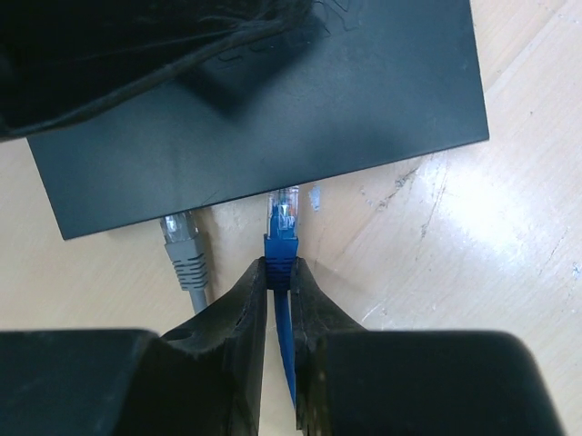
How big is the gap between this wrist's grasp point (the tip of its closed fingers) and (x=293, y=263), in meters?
0.012

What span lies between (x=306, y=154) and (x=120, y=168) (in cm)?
6.7

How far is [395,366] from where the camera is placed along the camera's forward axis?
0.033 m

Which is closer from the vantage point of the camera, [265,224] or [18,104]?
[18,104]

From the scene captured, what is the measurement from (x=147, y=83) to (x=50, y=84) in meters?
0.018

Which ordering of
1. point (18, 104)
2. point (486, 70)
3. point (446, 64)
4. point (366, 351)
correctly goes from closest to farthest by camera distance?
point (366, 351) → point (18, 104) → point (446, 64) → point (486, 70)

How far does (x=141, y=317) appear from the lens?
0.174 m

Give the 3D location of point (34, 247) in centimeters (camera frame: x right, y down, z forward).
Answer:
(-12.6, 1.3, 17.3)

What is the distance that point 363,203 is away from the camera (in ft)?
0.491

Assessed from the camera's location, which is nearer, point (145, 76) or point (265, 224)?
point (145, 76)

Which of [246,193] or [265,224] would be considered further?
[265,224]

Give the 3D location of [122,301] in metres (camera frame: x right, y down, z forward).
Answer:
(-0.083, 0.039, 0.173)

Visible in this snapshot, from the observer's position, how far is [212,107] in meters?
0.119

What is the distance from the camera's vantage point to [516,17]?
0.129 m

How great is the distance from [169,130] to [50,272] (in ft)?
0.358

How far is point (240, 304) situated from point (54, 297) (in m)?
0.134

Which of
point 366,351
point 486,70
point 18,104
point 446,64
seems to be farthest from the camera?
point 486,70

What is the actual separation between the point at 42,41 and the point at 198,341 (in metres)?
0.063

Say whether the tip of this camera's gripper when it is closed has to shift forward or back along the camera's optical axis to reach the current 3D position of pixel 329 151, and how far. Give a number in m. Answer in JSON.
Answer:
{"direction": "back", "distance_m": 0.031}

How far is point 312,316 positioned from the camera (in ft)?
0.287

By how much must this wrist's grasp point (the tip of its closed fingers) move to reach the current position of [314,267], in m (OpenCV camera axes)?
(0.015, 0.001, 0.009)

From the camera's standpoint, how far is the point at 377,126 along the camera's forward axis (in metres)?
0.114

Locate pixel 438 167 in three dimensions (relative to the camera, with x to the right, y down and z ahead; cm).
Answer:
(5.8, -2.1, 14.3)

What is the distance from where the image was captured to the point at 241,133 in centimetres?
12.0

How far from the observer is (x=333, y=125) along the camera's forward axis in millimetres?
116

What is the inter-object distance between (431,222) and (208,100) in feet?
0.323

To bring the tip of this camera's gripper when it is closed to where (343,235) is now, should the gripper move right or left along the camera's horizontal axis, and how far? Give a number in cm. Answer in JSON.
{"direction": "right", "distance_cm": 2.7}
